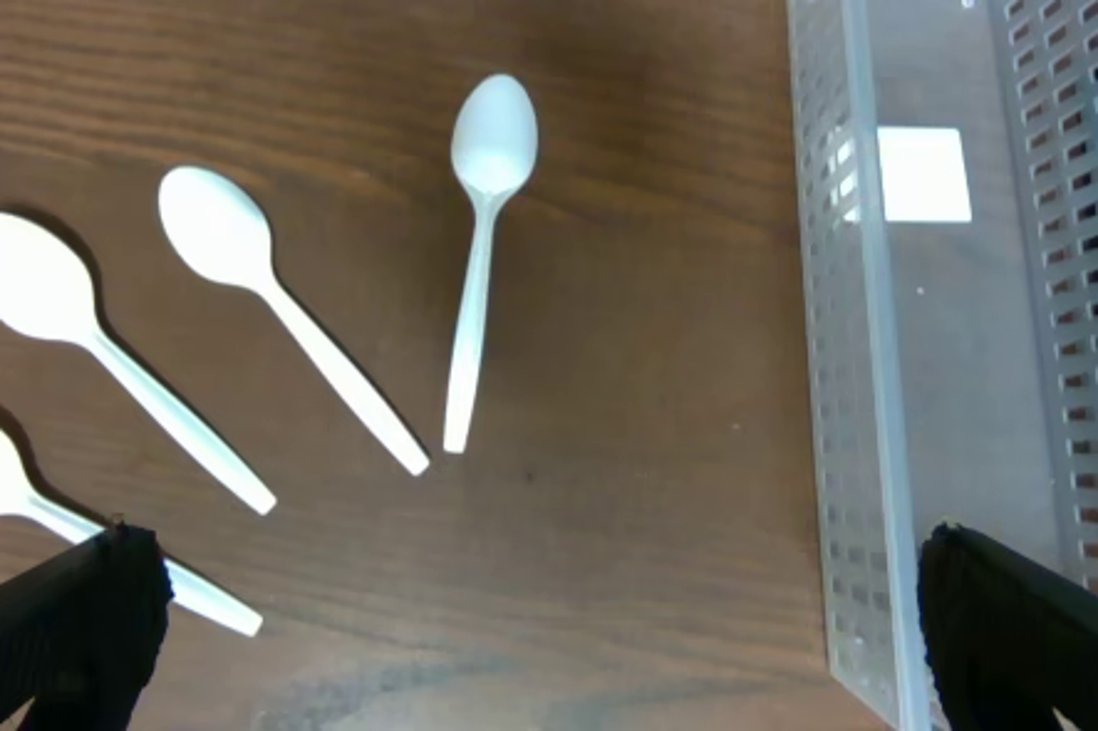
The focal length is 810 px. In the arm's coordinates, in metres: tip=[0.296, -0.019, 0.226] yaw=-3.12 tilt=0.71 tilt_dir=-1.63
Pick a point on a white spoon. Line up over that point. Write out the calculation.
White spoon: pixel (28, 276)
Where the gripper would land: (487, 517)
Offset right in the picture: about -0.190 m
Offset up in the picture: about 0.092 m
Picture right, in the arm's axes = (cos(yaw), sin(yaw)) = (cos(-3.12), sin(-3.12)) = (-1.000, -0.022)
Picture up, in the arm's axes = (-sin(yaw), cos(yaw)) = (0.022, -1.000)
Move = offset right * picture right + offset up * picture up = -0.190 * (-1.000, -0.022) + 0.092 * (0.022, -1.000) = (0.192, -0.088) m
New position = tip + move = (0.296, -0.019) + (0.192, -0.088) = (0.488, -0.107) m
Length of the move = sqrt(0.192^2 + (-0.088)^2) = 0.211 m
Lined up already (within 0.02 m)? 0.211 >= 0.02, so no
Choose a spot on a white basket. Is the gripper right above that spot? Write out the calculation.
White basket: pixel (1037, 375)
Where the gripper would land: (487, 517)
Offset right in the picture: about 0.237 m
Offset up in the picture: about 0.061 m
Picture right, in the arm's axes = (cos(yaw), sin(yaw)) = (cos(-3.12), sin(-3.12)) = (-1.000, -0.022)
Picture up, in the arm's axes = (-sin(yaw), cos(yaw)) = (0.022, -1.000)
Move = offset right * picture right + offset up * picture up = 0.237 * (-1.000, -0.022) + 0.061 * (0.022, -1.000) = (-0.236, -0.066) m
New position = tip + move = (0.296, -0.019) + (-0.236, -0.066) = (0.060, -0.085) m
Length of the move = sqrt((-0.236)^2 + (-0.066)^2) = 0.245 m
Lined up (within 0.02 m)? 0.245 >= 0.02, so no
